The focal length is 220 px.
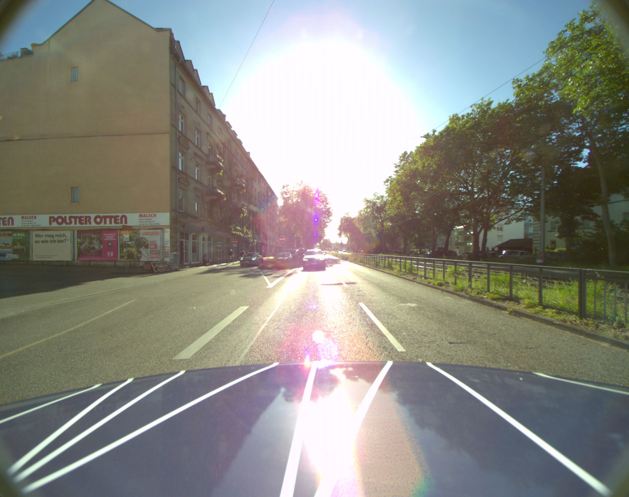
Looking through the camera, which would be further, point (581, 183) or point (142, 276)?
point (581, 183)

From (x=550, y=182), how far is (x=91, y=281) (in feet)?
132

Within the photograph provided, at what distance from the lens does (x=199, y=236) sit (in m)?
22.7

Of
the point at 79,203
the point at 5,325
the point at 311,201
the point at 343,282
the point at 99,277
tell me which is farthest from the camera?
the point at 311,201

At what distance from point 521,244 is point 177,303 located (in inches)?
2305

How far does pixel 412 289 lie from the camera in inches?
345

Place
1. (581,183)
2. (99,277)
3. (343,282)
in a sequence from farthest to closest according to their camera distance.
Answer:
(581,183) → (99,277) → (343,282)

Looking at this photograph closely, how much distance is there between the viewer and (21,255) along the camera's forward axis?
61.7ft

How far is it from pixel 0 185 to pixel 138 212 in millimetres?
13410

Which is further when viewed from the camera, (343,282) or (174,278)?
(174,278)

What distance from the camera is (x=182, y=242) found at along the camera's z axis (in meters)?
22.5

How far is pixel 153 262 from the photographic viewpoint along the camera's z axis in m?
17.7

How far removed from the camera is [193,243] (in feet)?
72.4

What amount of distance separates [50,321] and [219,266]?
17.6m

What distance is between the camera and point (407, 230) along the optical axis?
55.3 metres

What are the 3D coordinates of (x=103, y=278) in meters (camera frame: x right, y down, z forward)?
(-12.81, 1.66, 13.31)

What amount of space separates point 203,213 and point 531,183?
41643mm

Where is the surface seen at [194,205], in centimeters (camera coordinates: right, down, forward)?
(-1160, -433, 2105)

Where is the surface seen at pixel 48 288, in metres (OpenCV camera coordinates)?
(-12.11, 1.71, 9.99)

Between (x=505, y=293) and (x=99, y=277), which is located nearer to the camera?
(x=505, y=293)

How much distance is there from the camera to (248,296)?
8.36m

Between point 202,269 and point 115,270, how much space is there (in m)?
6.06

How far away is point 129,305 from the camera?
24.4 ft
